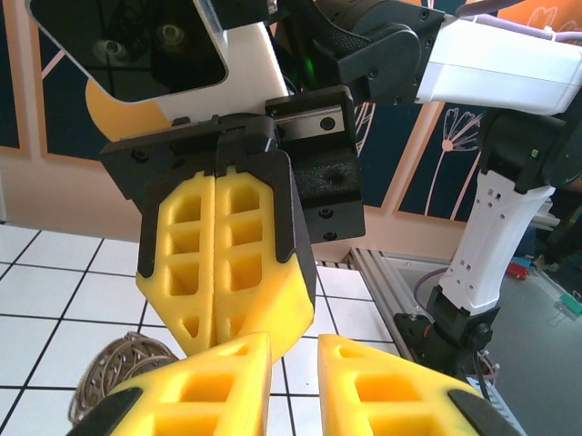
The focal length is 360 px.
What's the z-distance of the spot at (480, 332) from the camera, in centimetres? About 49.2 cm.
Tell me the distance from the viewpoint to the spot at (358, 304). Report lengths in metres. About 0.662 m.
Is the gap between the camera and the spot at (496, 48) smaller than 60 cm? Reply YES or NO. YES.
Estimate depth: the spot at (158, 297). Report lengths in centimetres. About 10.7 cm.
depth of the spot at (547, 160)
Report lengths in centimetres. About 34.1 cm.
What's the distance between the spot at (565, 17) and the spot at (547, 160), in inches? About 20.0 in.
